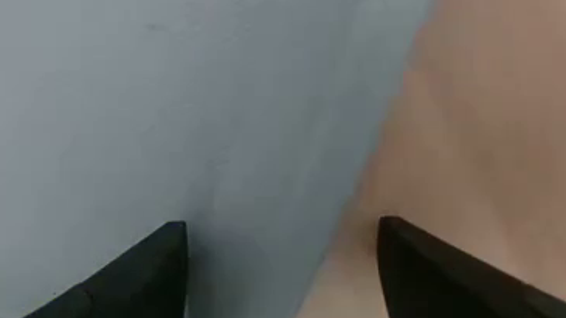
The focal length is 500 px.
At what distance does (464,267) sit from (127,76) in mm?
73

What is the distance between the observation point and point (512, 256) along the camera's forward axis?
110 millimetres

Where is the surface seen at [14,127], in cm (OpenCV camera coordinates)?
(-5.9, -0.7, 10.4)

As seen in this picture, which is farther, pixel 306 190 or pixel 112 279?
pixel 306 190

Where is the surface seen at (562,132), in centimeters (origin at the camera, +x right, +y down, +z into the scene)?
(5.4, -0.5, 10.4)

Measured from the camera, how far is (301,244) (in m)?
0.110

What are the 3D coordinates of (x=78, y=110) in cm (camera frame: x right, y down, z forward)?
(-4.4, -1.0, 10.4)

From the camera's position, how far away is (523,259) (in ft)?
0.363

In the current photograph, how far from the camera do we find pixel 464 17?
0.322ft

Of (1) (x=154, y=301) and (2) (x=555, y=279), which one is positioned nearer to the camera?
(1) (x=154, y=301)

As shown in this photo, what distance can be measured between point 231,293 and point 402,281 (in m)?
0.039

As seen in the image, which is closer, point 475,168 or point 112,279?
point 112,279

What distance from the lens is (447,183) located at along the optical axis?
0.106m

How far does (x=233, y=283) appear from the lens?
0.370 feet

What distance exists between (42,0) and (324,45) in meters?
0.058

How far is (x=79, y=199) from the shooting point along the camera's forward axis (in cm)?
10.8

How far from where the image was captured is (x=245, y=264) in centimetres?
11.2

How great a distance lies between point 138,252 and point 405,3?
0.222ft

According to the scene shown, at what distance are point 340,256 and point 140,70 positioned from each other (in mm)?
58

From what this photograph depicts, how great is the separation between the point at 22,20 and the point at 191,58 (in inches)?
1.42

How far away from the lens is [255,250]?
0.111 m
